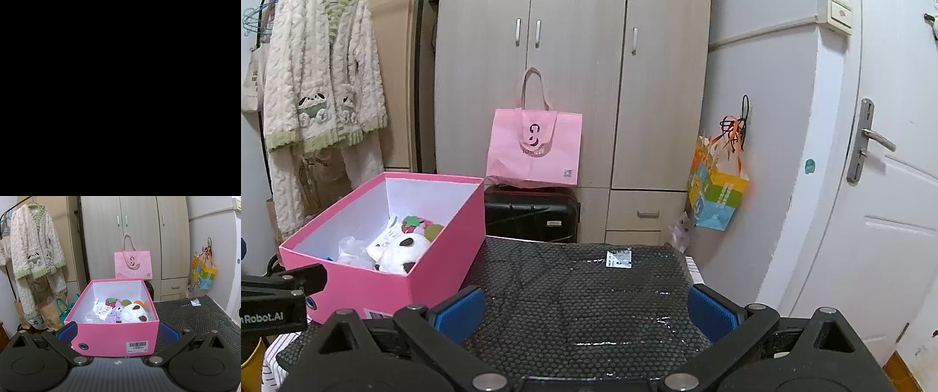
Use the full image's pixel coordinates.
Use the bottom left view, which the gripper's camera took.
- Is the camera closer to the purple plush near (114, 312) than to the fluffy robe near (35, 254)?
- yes
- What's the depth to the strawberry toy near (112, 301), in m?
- Approximately 0.478 m.
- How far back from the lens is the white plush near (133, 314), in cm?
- The camera is 30.4 cm from the white plush near (133, 314).
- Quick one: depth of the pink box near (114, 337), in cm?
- I'd say 25.9 cm.
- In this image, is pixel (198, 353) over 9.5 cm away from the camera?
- no
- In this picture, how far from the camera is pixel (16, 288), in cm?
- Estimated at 110.6 cm.
